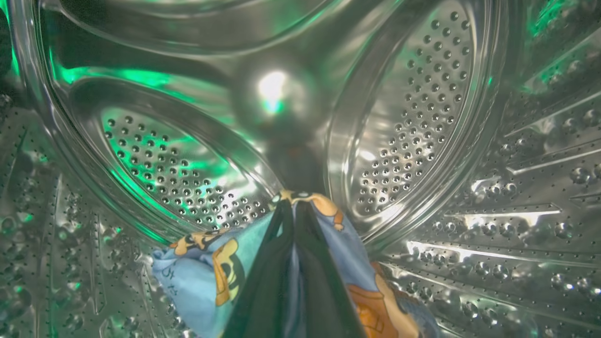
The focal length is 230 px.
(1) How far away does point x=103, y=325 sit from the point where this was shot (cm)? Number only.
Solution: 20.4
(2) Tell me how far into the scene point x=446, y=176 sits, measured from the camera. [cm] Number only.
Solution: 29.9
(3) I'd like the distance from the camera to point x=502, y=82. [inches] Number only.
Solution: 9.7
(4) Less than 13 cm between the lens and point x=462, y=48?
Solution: no
